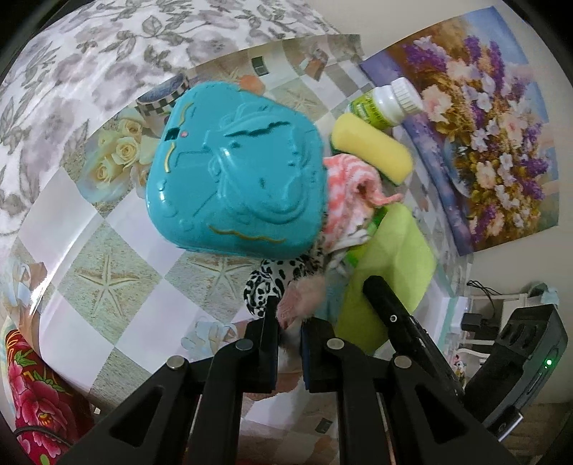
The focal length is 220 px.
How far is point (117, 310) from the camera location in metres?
0.113

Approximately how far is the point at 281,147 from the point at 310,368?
0.299 ft

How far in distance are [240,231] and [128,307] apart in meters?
0.112

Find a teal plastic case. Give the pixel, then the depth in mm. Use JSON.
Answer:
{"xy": [236, 182], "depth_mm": 81}

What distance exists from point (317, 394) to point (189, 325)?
157 mm

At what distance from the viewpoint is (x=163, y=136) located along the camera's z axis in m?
0.074

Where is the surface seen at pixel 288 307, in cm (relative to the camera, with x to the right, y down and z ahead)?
(0.1, 3.5, 9.8)

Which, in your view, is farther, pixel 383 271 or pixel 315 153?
pixel 383 271

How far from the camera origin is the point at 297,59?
23.1cm

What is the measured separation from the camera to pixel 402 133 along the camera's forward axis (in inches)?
14.79

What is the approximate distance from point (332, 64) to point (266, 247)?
1.171 feet

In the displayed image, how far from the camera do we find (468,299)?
0.613 metres

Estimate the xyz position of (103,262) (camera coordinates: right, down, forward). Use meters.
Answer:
(-0.127, 0.018, 0.113)

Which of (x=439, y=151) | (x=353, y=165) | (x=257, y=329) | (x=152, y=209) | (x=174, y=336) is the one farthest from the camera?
(x=439, y=151)

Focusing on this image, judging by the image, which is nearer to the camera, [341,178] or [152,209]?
[152,209]

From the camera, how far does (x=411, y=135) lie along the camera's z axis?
39.5cm

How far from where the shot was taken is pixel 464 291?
0.568 m

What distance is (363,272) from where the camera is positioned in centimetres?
16.1

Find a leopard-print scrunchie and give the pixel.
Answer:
[269,282]
